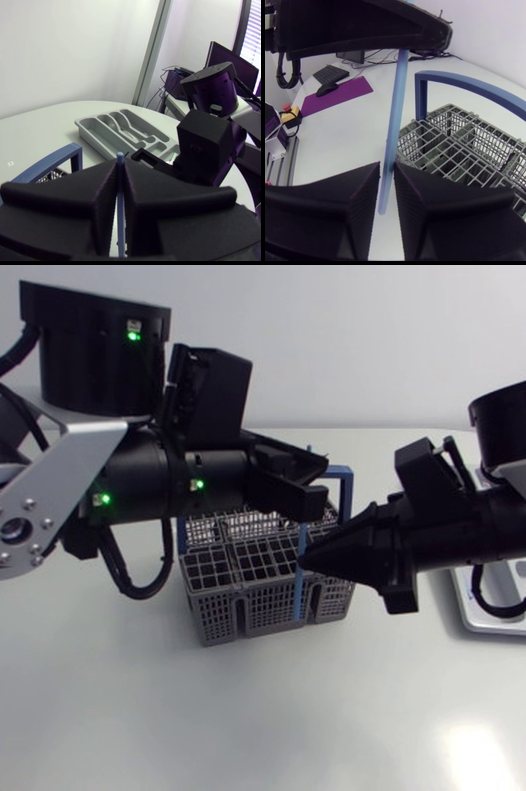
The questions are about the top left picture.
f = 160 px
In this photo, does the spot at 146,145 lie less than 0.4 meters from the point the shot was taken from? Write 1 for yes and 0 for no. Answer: 0
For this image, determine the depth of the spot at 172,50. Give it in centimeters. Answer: 160.5 centimeters
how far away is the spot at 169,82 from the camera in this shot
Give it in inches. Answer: 53.5 inches
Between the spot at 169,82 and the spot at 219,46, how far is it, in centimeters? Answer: 55.3 centimeters
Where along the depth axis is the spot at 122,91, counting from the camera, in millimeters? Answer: 1208 millimeters
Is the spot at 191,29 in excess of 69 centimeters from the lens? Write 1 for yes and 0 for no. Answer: 1
